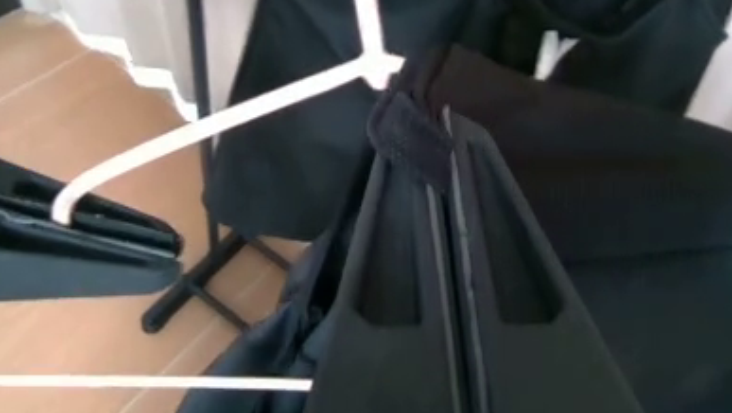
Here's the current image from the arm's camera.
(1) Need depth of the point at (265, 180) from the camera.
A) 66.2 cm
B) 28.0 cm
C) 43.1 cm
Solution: A)
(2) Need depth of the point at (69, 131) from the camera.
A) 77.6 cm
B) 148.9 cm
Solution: B)
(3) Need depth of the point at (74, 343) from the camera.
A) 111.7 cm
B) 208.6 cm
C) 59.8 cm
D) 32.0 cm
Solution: A)
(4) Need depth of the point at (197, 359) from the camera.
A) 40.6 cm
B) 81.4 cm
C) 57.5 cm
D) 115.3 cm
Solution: D)
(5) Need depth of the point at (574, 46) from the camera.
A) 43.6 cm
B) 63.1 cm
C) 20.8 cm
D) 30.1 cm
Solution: A)
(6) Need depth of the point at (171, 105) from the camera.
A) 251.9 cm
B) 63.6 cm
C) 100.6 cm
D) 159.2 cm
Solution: D)
